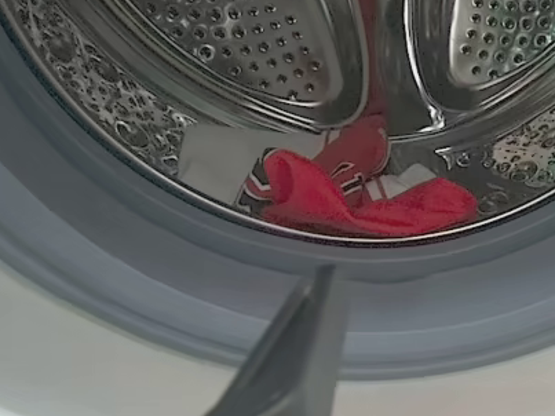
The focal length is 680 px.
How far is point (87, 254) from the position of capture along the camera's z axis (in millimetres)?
243

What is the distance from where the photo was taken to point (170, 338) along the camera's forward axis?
0.833ft

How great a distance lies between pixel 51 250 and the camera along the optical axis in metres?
0.241

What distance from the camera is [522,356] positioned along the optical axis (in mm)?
240
